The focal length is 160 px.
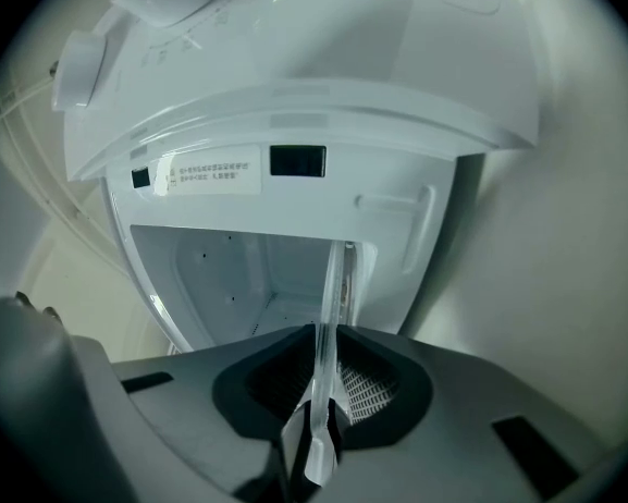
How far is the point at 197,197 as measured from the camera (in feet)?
0.23

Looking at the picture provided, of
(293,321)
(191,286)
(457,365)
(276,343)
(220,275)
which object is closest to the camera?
(457,365)

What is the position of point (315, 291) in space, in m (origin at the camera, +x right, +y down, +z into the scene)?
(0.002, 0.105, 0.425)

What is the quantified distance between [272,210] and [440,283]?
0.333 feet

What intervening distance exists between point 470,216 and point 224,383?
131 millimetres

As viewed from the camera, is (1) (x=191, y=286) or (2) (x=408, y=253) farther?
(1) (x=191, y=286)

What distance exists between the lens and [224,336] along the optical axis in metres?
0.24

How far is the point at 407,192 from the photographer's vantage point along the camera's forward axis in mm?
57

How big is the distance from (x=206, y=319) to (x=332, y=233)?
23.0 centimetres

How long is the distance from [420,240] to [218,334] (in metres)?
0.29

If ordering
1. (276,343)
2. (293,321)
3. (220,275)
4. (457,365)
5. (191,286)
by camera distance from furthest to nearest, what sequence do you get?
(293,321)
(220,275)
(191,286)
(276,343)
(457,365)

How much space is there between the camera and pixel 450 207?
0.07 m

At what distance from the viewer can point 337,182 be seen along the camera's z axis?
59 millimetres

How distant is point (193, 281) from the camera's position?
17.9cm

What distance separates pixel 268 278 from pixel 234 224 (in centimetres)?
36.0

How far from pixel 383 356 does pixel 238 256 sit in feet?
0.99

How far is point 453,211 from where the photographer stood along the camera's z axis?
0.237 ft

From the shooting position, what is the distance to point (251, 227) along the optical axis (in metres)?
0.07

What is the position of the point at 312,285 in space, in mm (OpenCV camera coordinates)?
(-3, 89, 418)

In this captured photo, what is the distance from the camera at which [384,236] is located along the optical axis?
6.7 cm

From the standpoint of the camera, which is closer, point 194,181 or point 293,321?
point 194,181

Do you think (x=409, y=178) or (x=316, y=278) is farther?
(x=316, y=278)

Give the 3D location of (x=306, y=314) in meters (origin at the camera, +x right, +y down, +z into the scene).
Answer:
(-0.020, 0.155, 0.390)
